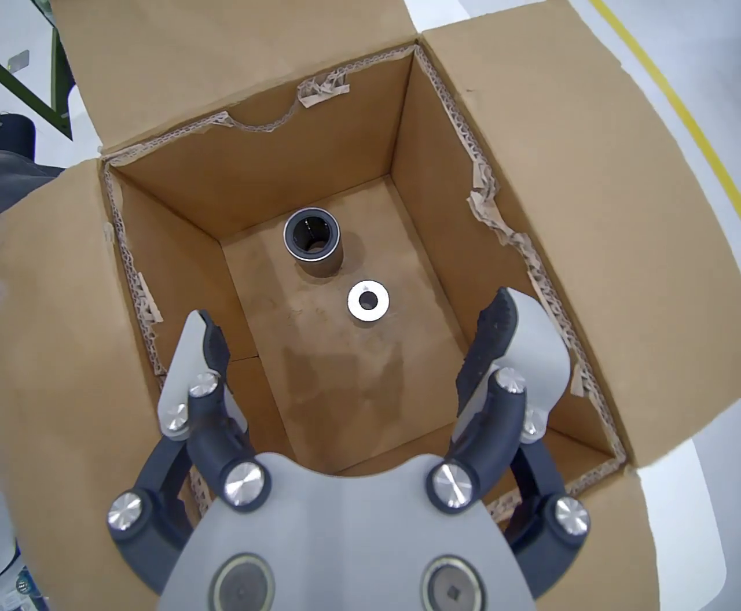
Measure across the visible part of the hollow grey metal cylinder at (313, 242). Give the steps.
True size ≈ 4.8 cm
Edge pixels: (286, 247), (340, 238)
Apparent size = √((340 − 286)² + (247 − 238)²) = 55 px
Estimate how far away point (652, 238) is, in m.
0.149
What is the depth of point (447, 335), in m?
0.298
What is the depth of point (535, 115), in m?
0.164
